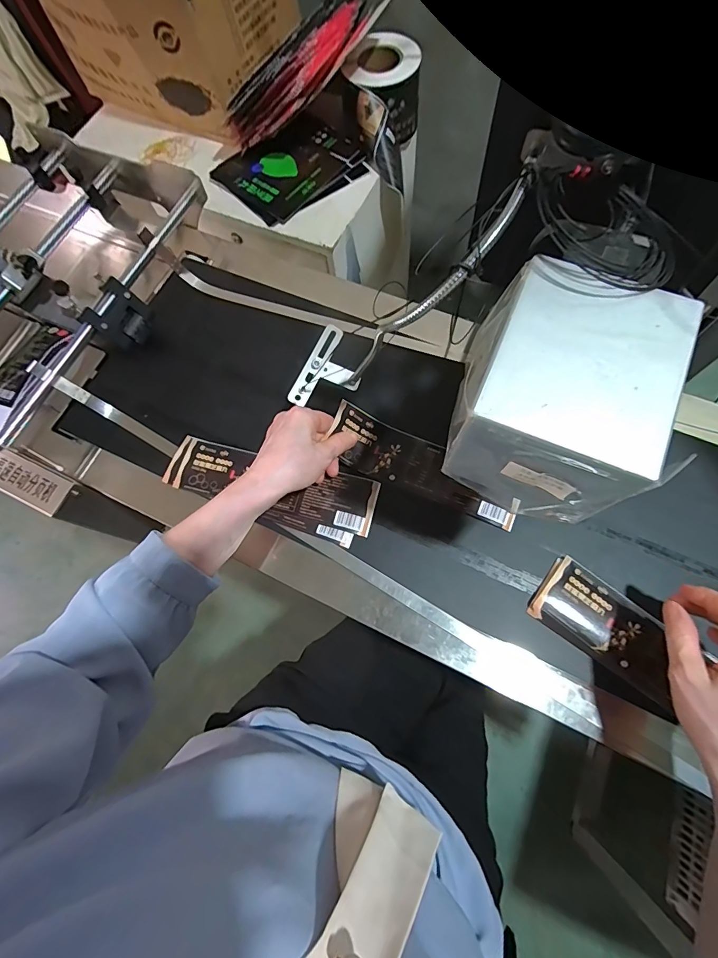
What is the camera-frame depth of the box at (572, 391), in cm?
25.9
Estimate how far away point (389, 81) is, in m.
0.74
